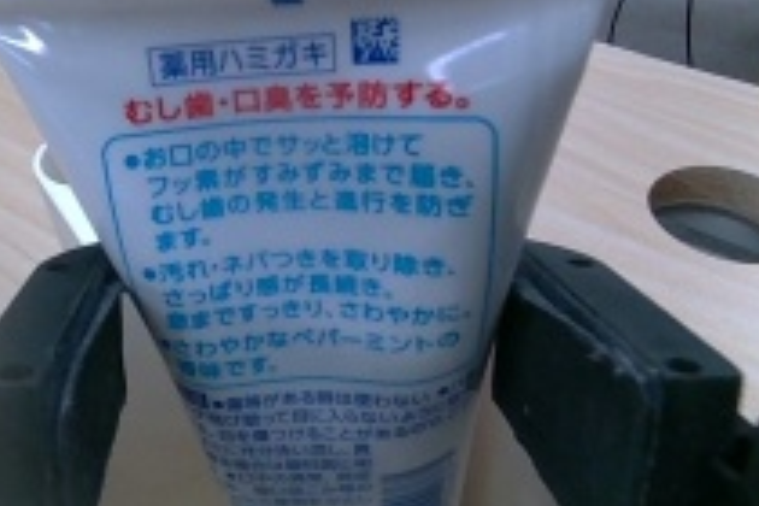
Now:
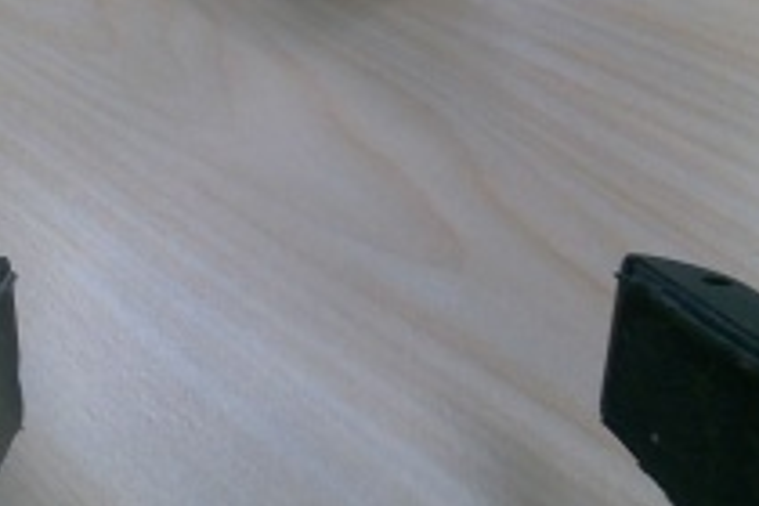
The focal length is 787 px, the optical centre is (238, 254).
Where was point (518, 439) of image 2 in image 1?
out of view
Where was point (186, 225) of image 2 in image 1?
out of view
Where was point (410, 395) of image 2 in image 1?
out of view
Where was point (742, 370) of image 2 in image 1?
on the gripper
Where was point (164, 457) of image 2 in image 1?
out of view
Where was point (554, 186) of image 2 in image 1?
out of view
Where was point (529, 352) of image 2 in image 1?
out of view
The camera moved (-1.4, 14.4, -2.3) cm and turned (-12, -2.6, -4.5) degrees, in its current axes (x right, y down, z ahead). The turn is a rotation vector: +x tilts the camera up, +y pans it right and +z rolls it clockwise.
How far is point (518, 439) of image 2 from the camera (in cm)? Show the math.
Match in image 1: out of view, so can't triangulate
Estimated depth ≈ 12.5 cm
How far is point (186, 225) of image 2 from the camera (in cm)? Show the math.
Match in image 1: out of view, so can't triangulate
Estimated depth ≈ 15.4 cm
